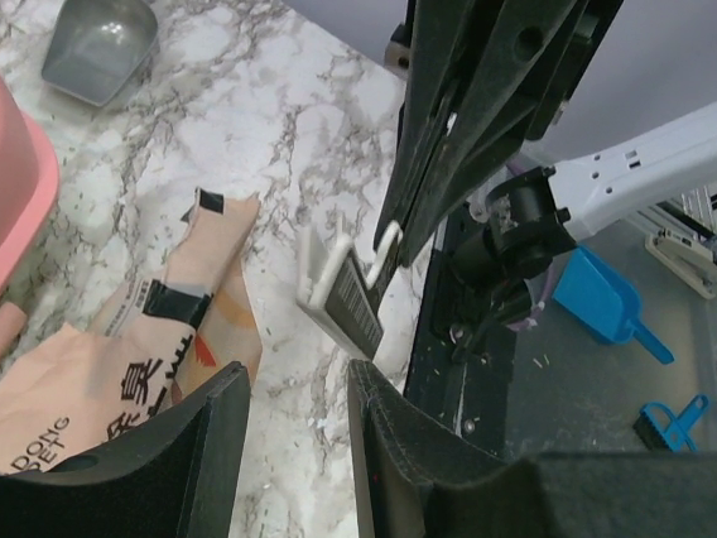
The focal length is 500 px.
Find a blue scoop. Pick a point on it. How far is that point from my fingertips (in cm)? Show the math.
Where the fingertips would meet: pixel (297, 371), depth ≈ 14.9 cm
Blue scoop: pixel (607, 297), depth ≈ 67.4 cm
Ahead = object depth - fingertip depth = 67.4 - 14.9 = 52.5 cm
Right of the fingertips ≈ 40.0 cm
Down from the fingertips ≈ -3.5 cm
Total distance = √(ahead² + right² + down²) = √(52.5² + 40.0² + (-3.5)²) = 66.1 cm
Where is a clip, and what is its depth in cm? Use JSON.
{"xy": [342, 297], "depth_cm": 15.6}
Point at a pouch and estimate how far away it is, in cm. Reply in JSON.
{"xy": [104, 392], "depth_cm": 24.2}
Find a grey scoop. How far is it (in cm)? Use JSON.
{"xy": [99, 44], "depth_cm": 48.3}
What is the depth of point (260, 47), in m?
0.578
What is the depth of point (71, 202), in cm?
41.2
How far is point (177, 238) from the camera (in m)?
0.441
